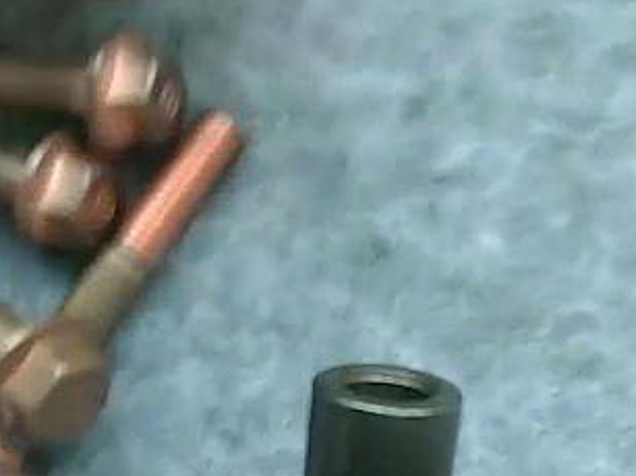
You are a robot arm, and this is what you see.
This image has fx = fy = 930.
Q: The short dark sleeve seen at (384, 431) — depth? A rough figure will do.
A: About 10 cm
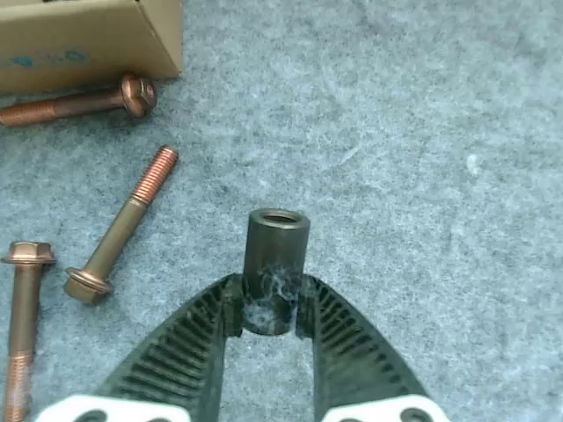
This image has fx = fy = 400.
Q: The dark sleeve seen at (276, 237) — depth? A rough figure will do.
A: About 11 cm
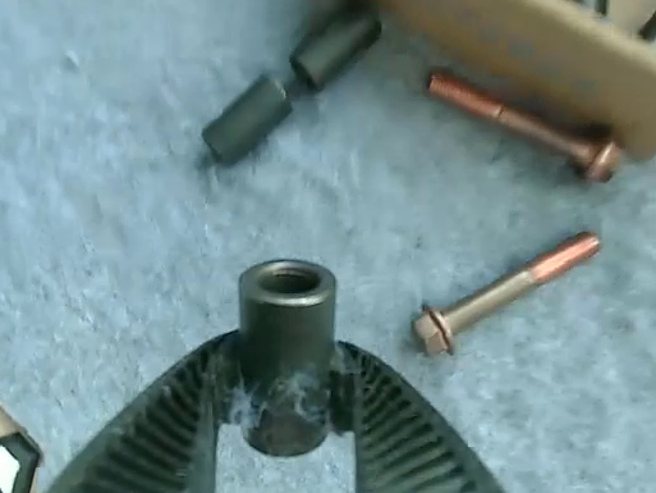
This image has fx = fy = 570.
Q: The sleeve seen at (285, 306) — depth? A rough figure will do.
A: About 11 cm
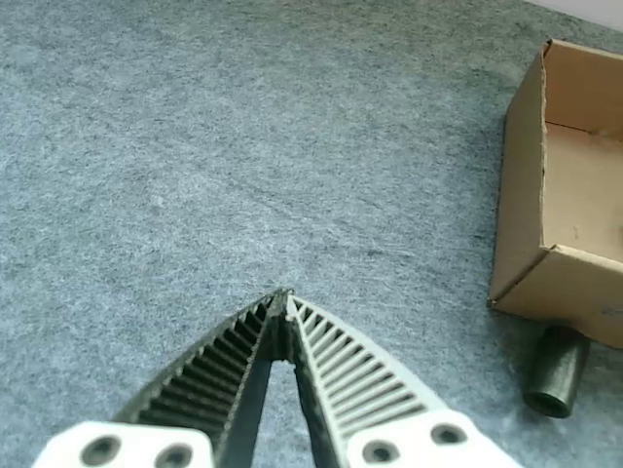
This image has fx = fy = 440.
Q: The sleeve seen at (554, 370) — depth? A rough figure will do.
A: About 18 cm
